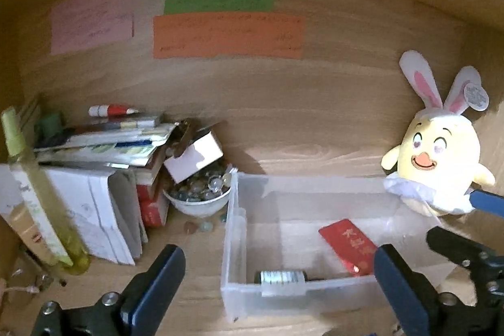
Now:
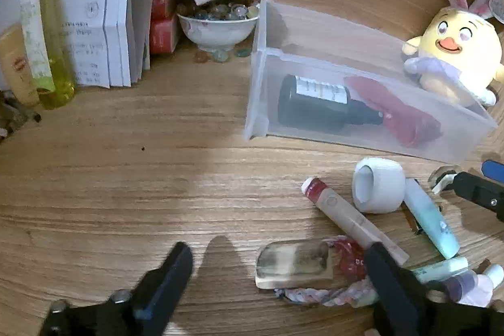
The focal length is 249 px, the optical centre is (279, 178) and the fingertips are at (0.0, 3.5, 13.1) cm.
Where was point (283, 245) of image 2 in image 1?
out of view
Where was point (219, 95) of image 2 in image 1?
[207, 275]
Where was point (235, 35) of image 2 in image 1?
[214, 208]
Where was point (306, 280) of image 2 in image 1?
out of view
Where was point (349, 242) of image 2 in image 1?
out of view
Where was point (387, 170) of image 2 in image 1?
out of view
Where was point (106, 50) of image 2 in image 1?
[107, 239]
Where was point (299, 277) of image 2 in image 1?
out of view
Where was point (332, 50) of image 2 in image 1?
[305, 205]
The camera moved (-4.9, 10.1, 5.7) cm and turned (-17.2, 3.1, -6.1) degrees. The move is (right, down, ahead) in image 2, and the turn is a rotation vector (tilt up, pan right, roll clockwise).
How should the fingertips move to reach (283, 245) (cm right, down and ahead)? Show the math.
In image 1: out of view, so can't triangulate
Depth by eye ≈ 13.1 cm
Right of the camera = (x - centre x) × depth / focal length = (283 - 279) × 13.1 / 249 = 0.2 cm
Down from the camera = (y - centre y) × depth / focal length = (245 - 178) × 13.1 / 249 = 3.5 cm
Offset = (right, down, depth) - fingertips = (0.2, 3.5, 13.1) - (0.0, 3.5, 13.1) = (0.2, 0.0, 0.0) cm
Is that point where the fingertips would close? yes
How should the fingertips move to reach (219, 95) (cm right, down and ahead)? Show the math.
In image 1: (207, 275)
Lens distortion: too large to triangulate
Depth by eye ≈ 22.7 cm
Right of the camera ≈ -5.8 cm
Down from the camera ≈ -8.1 cm
Offset = (right, down, depth) - fingertips = (-5.8, -8.1, 22.7) - (0.0, 3.5, 13.1) = (-5.8, -11.6, 9.6) cm
Is that point where the fingertips would close? no
